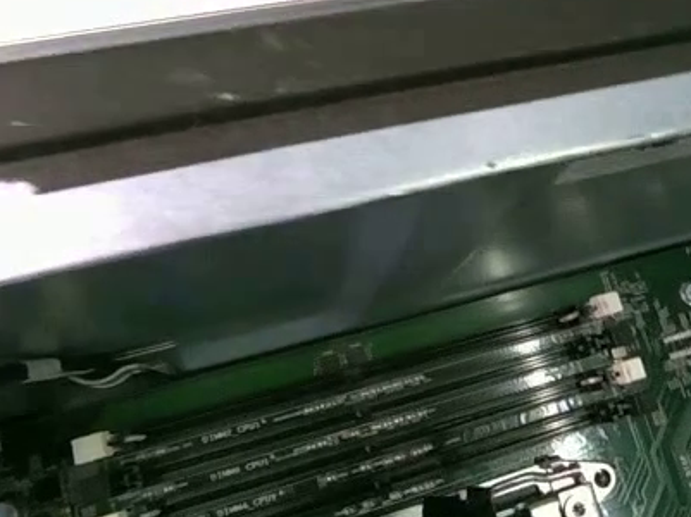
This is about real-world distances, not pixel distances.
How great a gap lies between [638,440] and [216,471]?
0.13 m

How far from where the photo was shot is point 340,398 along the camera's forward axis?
0.20 m

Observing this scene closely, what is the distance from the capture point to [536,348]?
0.21 m

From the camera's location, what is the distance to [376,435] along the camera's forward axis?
19.9 centimetres

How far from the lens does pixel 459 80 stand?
66mm

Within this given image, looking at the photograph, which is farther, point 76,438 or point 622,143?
point 76,438

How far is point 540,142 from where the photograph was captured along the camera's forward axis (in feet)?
0.21

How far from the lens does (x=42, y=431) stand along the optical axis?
0.640 ft

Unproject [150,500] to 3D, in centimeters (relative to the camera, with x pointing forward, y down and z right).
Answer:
(18.7, 6.4, -5.1)

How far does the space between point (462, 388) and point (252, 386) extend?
0.203 ft

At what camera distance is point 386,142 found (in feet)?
0.20

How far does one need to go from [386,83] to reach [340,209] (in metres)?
0.01

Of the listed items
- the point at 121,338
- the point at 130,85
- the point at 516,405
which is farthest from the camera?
the point at 516,405

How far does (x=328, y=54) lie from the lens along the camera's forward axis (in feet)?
0.20

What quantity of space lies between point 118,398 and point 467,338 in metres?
0.10

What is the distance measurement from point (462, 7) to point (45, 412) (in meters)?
0.17

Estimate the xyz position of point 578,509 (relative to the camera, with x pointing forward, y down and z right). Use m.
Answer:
(0.194, 0.074, 0.068)

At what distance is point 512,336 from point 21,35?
19.6 centimetres

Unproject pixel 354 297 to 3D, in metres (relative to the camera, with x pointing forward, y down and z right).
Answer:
(0.166, 0.009, 0.002)

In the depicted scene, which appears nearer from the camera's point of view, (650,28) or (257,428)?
(650,28)

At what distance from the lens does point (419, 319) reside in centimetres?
20.9

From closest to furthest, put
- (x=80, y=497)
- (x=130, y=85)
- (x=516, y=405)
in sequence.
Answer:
(x=130, y=85)
(x=80, y=497)
(x=516, y=405)

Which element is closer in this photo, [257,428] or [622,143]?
[622,143]
